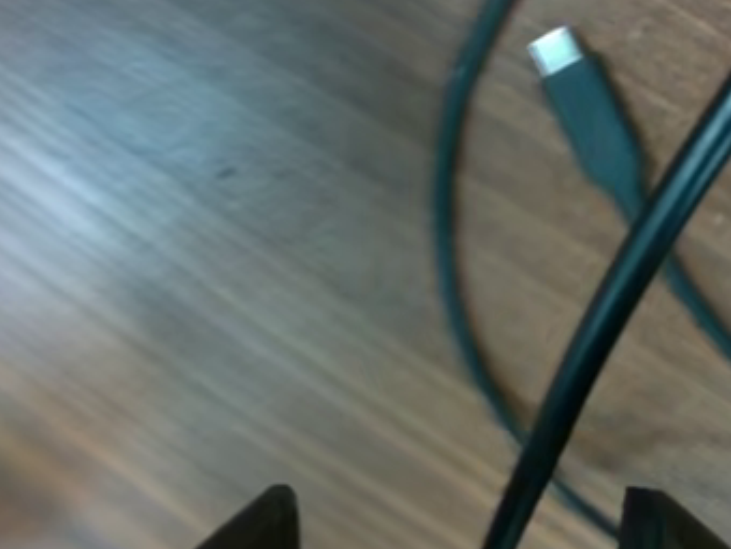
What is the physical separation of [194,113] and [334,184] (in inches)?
1.48

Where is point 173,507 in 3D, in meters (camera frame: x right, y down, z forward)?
(-0.058, 0.072, 0.227)

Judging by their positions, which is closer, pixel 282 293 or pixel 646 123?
pixel 646 123

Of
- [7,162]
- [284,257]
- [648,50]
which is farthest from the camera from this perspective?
[7,162]

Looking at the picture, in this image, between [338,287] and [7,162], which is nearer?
[338,287]

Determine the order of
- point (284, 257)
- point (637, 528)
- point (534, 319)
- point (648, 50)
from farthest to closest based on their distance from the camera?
1. point (284, 257)
2. point (534, 319)
3. point (648, 50)
4. point (637, 528)

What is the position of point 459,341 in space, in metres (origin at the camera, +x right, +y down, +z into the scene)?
(0.022, 0.016, 0.163)

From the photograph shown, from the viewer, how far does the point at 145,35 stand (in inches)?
6.58

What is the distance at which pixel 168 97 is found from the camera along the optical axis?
0.171 metres

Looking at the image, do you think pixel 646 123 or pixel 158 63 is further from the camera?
pixel 158 63

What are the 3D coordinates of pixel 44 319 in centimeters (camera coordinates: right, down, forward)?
(-9.1, 1.3, 21.8)

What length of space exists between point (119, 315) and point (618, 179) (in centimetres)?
14.0

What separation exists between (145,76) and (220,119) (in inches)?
0.83

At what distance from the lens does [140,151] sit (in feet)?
0.590

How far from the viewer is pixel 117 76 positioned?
0.175 m

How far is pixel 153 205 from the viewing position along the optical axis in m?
0.185

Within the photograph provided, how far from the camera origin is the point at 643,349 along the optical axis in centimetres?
14.5

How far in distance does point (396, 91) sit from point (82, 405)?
143 mm

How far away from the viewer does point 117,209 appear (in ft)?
0.624

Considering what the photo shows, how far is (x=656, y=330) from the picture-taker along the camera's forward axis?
14.2 centimetres

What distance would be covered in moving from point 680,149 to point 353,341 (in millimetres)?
89

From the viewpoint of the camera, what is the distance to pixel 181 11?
161mm

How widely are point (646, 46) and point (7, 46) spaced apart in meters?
0.152
